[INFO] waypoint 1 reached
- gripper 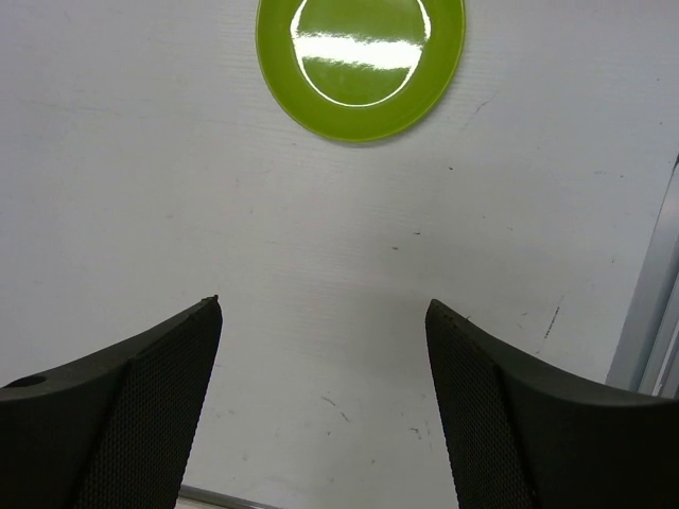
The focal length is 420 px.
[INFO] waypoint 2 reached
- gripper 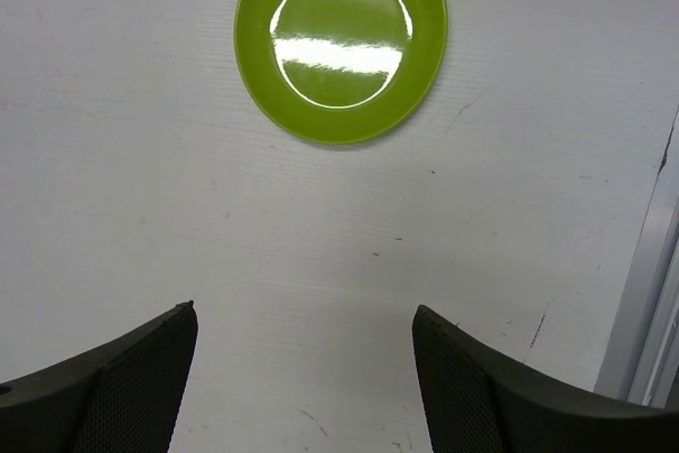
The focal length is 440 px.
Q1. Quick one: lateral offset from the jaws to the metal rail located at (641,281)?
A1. Right by 250mm

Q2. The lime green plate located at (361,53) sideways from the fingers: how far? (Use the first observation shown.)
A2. Right by 21mm

